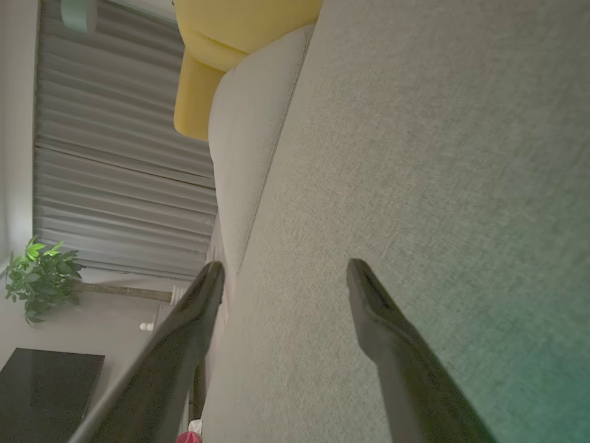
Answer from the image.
Judging by eye, the surface at (423, 173) is fourteen centimetres from the camera.
The z-distance from the camera to the surface at (27, 331) is two hundred fifty-nine centimetres.
The estimated distance from the surface at (423, 173) to the surface at (469, 290) is six centimetres.
The surface at (73, 402) sits two hundred eight centimetres from the camera.
The vector from the surface at (73, 402) to the surface at (149, 109) has a length of two hundred eighty-five centimetres.
Along the camera's viewing axis, the surface at (469, 290) is eleven centimetres out.
Looking at the surface at (555, 88) and the surface at (150, 160), the one further back is the surface at (150, 160).
